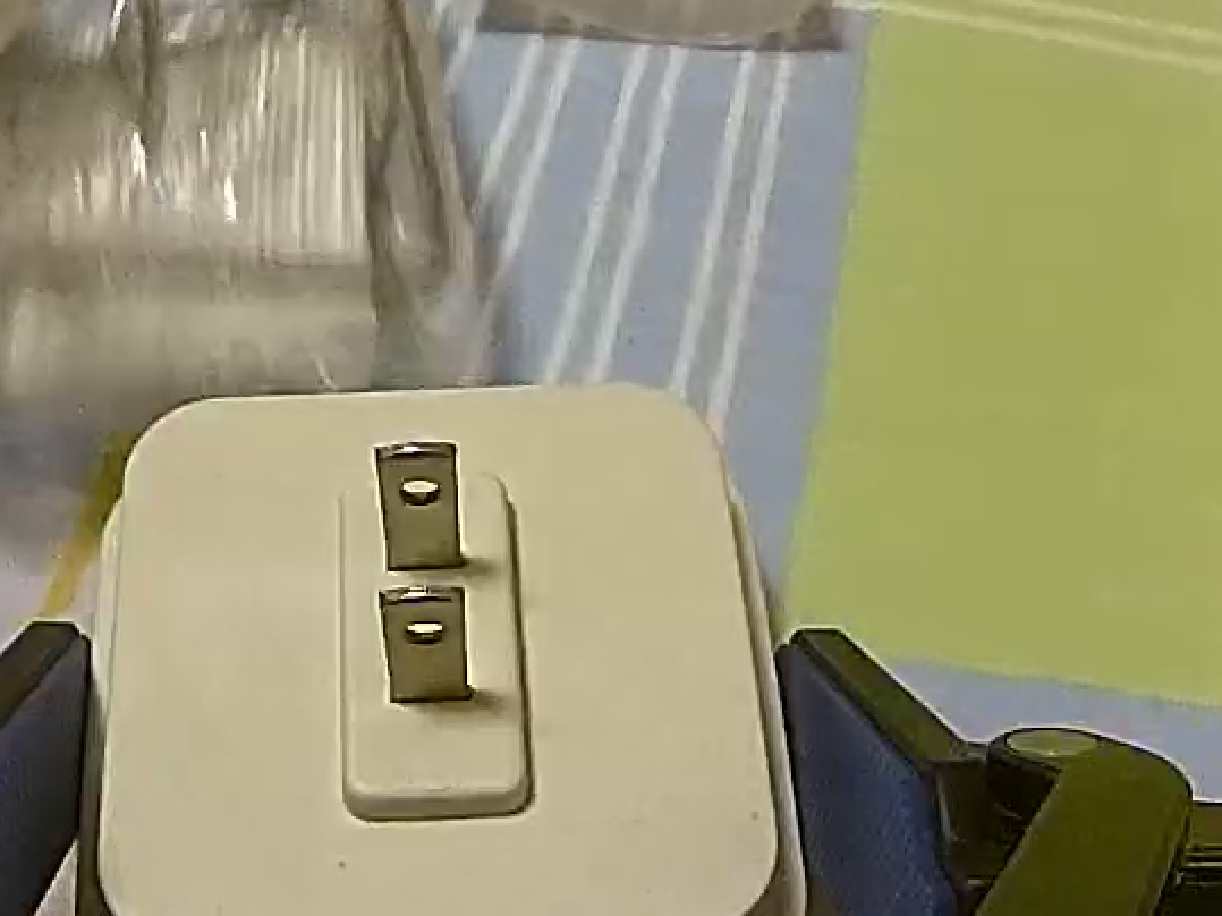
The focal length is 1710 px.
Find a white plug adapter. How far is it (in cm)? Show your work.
Position in the image: (436, 742)
Edge pixels: (93, 748), (777, 729)
Size in pixels = √((777 − 93)² + (748 − 729)²) = 684 px
Real size ≈ 5.1 cm
Distance from the camera = focal length × real size ÷ size in pixels = 1710 × 5.1 ÷ 684 = 12.8 cm
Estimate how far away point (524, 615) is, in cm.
12.9
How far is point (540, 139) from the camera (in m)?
0.220
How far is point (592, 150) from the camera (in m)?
0.217
